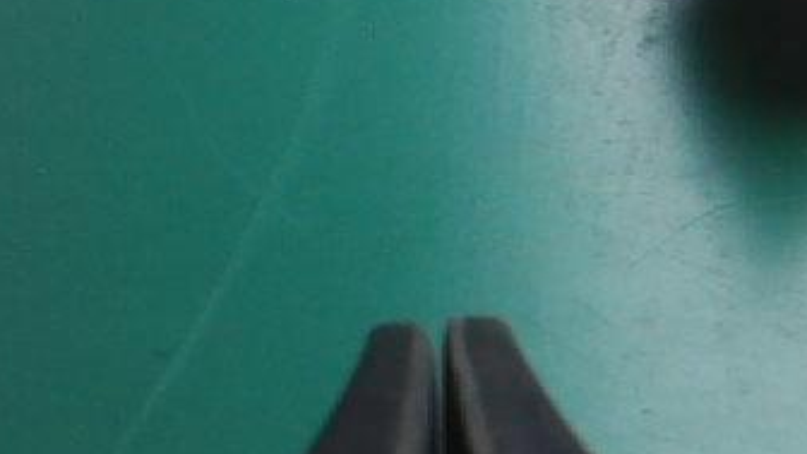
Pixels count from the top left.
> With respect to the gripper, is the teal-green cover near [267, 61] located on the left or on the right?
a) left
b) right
a
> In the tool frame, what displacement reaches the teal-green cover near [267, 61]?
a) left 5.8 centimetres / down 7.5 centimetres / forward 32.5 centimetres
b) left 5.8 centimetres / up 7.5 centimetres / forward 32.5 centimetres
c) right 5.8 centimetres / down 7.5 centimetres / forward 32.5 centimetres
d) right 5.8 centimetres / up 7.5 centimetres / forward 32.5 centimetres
a
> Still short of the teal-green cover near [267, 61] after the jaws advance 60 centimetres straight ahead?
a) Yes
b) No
b
